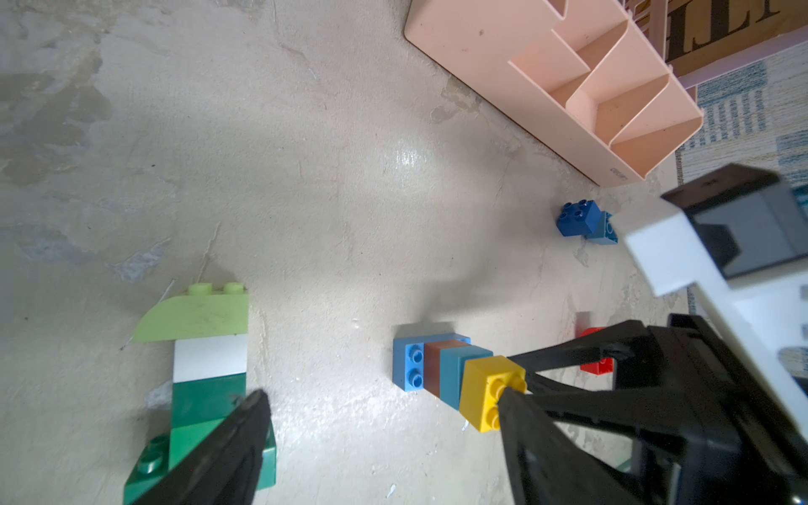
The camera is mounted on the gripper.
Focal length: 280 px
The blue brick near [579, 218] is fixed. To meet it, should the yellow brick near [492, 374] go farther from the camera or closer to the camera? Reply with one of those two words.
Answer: farther
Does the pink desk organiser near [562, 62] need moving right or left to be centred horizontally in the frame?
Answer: left
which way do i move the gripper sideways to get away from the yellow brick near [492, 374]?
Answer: left
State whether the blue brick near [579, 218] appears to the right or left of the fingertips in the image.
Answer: right
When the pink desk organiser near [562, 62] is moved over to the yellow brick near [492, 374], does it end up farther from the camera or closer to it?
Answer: closer
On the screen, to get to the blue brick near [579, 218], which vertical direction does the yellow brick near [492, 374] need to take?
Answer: up
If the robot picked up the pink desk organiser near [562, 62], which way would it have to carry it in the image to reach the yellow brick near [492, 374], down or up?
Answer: down
